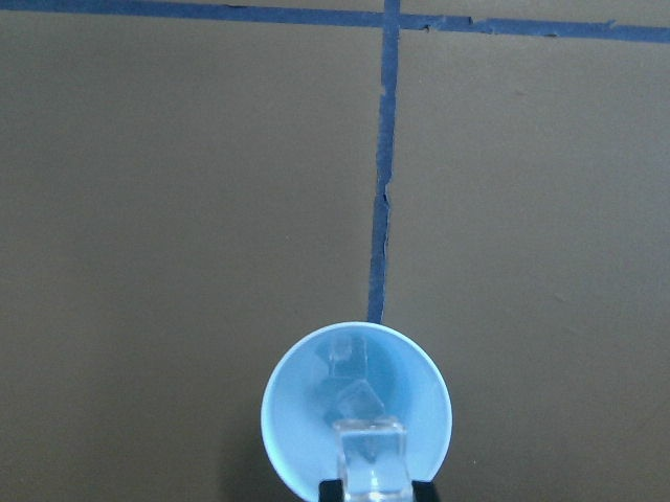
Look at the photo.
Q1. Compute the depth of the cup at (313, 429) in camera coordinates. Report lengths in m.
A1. Approximately 0.252 m.

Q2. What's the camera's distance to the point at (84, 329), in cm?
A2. Approximately 28.2 cm.

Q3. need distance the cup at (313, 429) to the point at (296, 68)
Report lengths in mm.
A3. Approximately 208 mm.

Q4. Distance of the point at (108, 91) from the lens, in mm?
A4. Approximately 292 mm.

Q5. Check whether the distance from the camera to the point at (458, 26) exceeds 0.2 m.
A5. Yes.

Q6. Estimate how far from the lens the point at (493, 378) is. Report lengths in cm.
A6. Approximately 27.9 cm.

